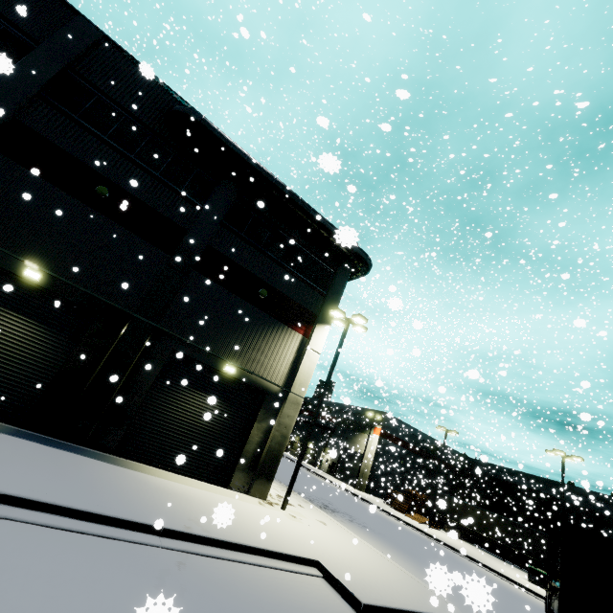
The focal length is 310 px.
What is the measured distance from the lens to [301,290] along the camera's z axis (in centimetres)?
1712

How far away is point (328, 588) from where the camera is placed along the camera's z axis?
27.8 ft

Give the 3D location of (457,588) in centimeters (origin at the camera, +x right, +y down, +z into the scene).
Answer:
(690, 1291, 1402)

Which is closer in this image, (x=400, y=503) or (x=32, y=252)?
(x=32, y=252)

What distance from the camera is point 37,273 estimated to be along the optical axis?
1092cm

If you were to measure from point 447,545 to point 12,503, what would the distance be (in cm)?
2995

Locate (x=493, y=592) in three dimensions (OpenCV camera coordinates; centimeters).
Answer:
(993, 1516, 1625)

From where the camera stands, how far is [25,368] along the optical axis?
424 inches

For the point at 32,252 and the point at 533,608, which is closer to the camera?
the point at 32,252

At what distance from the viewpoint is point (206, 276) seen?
565 inches

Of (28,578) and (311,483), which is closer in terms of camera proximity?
(28,578)

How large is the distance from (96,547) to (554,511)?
48.3 m

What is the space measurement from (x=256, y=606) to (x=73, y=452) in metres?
7.59

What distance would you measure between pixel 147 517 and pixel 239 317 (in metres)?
8.82

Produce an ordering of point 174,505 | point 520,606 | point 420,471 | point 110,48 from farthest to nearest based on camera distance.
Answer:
point 420,471
point 520,606
point 110,48
point 174,505

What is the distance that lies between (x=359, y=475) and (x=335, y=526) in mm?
31406

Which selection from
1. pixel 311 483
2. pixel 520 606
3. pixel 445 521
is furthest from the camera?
pixel 445 521

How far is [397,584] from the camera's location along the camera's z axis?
10.3m

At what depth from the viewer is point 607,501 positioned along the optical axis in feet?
126

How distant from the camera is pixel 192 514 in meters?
8.88

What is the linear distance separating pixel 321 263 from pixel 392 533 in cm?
1917

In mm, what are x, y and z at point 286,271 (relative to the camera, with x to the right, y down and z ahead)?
(-1076, -1916, 16797)

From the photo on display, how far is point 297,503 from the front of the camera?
54.1 feet
